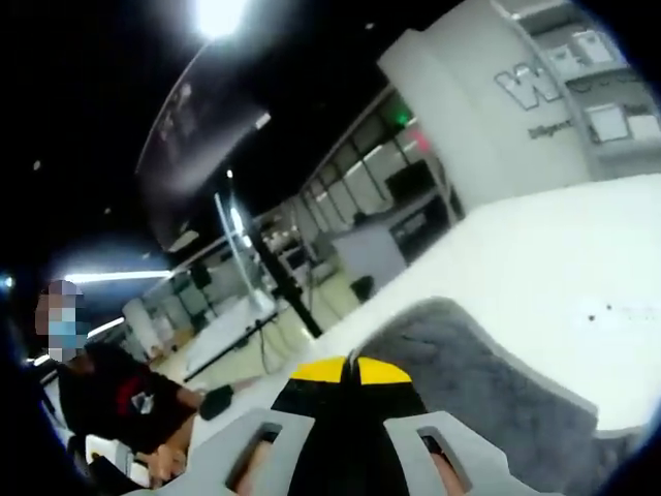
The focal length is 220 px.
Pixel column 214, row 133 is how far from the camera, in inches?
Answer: About 13.0 inches.
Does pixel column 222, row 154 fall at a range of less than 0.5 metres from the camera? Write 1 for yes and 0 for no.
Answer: 1
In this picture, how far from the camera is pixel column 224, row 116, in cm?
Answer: It's roughly 30.9 centimetres from the lens.
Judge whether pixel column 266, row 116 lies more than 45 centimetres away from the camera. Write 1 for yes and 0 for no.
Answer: 0
